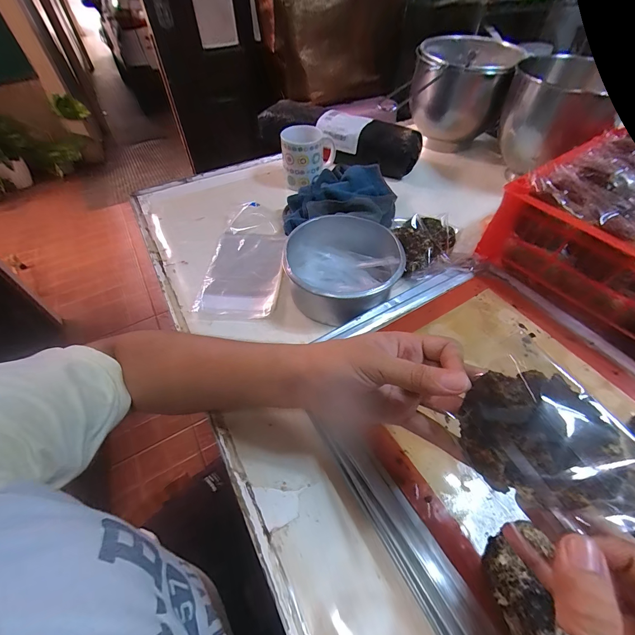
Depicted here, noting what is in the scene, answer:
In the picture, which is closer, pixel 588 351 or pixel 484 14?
pixel 588 351

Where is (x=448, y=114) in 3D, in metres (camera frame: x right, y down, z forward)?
(0.309, -0.480, 0.739)

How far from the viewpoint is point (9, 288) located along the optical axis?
1212 millimetres

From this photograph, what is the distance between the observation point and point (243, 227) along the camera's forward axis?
1.791 feet

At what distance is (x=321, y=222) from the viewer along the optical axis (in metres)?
0.465

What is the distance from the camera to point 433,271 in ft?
1.517

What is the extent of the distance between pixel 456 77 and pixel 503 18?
845 millimetres

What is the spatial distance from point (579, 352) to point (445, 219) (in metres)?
0.286

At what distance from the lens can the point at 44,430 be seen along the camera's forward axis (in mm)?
239

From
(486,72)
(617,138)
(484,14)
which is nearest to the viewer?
(617,138)

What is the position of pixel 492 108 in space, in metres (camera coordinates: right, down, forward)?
(0.395, -0.474, 0.707)

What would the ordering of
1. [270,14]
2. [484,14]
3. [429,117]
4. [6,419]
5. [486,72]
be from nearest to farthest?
[6,419]
[486,72]
[429,117]
[484,14]
[270,14]

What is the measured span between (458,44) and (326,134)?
1.400 ft

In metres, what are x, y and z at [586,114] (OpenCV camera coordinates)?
(0.470, -0.355, 0.545)

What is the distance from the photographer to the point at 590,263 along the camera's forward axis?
0.379 meters

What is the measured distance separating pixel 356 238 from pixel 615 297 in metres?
0.330

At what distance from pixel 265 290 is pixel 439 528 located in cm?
34.8

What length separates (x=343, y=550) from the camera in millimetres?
280

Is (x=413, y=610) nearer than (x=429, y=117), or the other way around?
(x=413, y=610)

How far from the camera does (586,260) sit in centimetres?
38.1

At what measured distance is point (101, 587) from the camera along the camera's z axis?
0.199m

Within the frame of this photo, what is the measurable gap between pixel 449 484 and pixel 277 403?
0.172m

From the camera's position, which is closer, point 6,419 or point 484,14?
point 6,419
